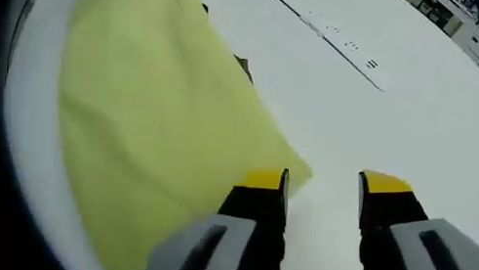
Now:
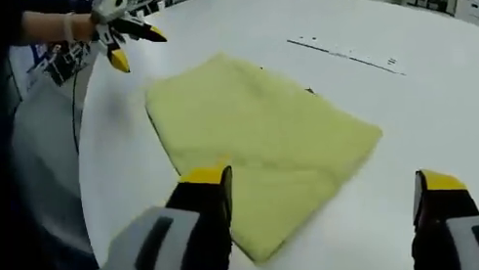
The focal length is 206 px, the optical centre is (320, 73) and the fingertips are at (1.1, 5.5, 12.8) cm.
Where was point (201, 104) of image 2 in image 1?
[114, 36]
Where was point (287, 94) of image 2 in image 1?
[210, 60]
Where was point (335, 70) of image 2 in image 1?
[294, 46]
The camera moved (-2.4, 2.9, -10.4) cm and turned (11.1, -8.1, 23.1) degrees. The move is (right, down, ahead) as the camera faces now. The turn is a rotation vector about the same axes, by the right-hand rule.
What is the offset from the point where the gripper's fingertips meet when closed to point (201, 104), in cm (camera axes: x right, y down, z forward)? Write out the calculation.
In image 1: (114, 36)
Lens distortion: too large to triangulate
Estimated depth ≈ 28.4 cm
Right of the camera ≈ -18.7 cm
Down from the camera ≈ 4.8 cm
From the fingertips = (right, down, depth) - fingertips = (-18.7, 4.8, 28.4) - (1.1, 5.5, 12.8) = (-19.8, -0.7, 15.6) cm
Between the fingers? no
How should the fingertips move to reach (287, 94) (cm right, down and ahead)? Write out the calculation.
In image 1: (210, 60)
Lens distortion: large, but it mostly cancels out here
Corrected for the turn = (210, 60) rotated by (-11.1, 8.1, -23.1) degrees = (253, 136)
Parallax in y = 136 - 94 = 42 px
Pixels from centre = 136 - 73 = 63 px
Depth = (focal length × move down - pixels from centre × move ahead) / parallax = (206 × 2.9 - 63 × (-10.4)) / 42 = (597.4 - (-655.2)) / 42 = 1252.6 / 42 = 29.8 cm
Right of the camera = (x - centre x) × depth / focal length = (287 - 320) × 29.8 / 206 = -4.8 cm
Down from the camera = (y - centre y) × depth / focal length = (94 - 73) × 29.8 / 206 = 3.0 cm
From the fingertips = (right, down, depth) - fingertips = (-4.8, 3.0, 29.8) - (1.1, 5.5, 12.8) = (-5.9, -2.5, 17.0) cm
Between the fingers? no
